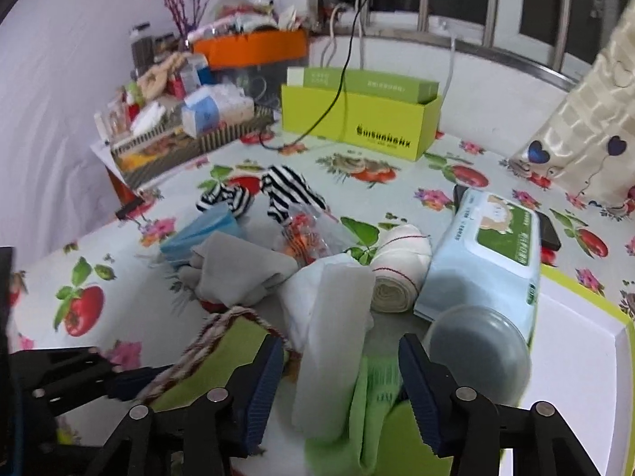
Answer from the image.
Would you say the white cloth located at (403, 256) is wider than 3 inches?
No
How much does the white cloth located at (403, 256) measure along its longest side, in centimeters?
7.4
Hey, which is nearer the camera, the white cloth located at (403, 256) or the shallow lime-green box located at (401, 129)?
white cloth
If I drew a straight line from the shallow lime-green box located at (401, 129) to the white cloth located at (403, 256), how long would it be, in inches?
10.9
